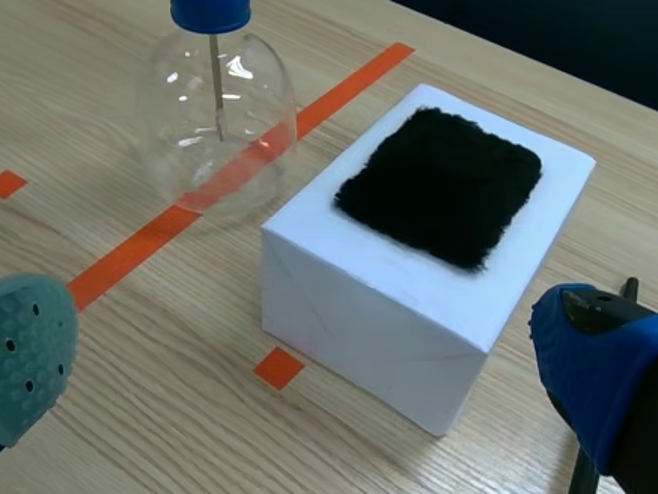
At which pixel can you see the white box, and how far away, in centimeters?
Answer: column 393, row 297, 24.0 centimetres
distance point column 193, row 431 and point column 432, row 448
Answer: 11.6 centimetres
